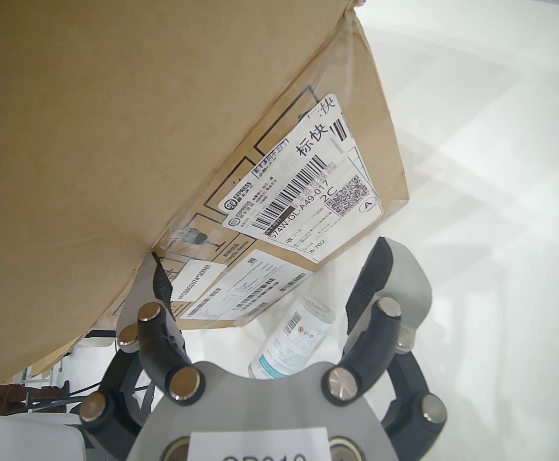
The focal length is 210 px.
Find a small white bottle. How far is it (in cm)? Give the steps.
Position in the image: (296, 339)
Opposite edges: (274, 331), (311, 356)
Apparent size = sqrt((311 - 274)**2 + (356 - 331)**2) = 45 px
Physical size ~ 4.1 cm
Distance = focal length * physical size / apparent size = 210 * 4.1 / 45 = 19.1 cm
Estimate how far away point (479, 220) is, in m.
0.147
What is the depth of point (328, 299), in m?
0.205
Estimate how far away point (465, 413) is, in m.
0.124
